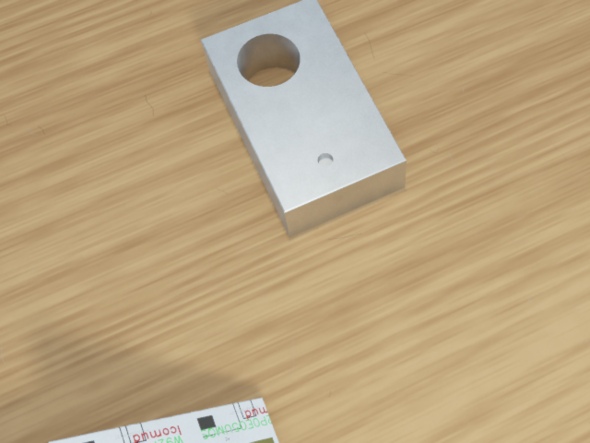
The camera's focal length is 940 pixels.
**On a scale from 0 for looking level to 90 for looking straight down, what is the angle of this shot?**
~65°

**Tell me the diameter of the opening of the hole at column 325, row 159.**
~0.7 centimeters

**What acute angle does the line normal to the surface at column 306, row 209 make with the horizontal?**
~0°

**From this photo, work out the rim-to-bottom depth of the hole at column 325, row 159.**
~0.5 centimeters

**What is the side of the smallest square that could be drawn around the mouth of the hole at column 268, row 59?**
~3.0 centimeters

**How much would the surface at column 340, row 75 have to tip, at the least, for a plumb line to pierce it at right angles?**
~0°

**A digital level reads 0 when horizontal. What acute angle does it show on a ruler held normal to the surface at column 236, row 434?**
~55°

